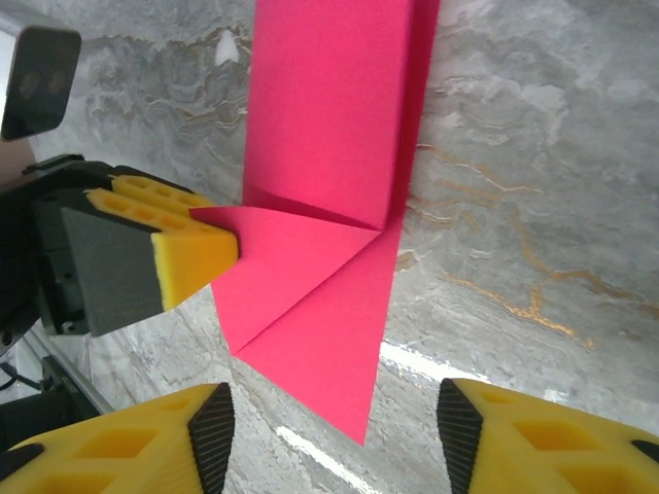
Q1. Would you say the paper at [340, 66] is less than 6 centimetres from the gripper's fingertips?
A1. no

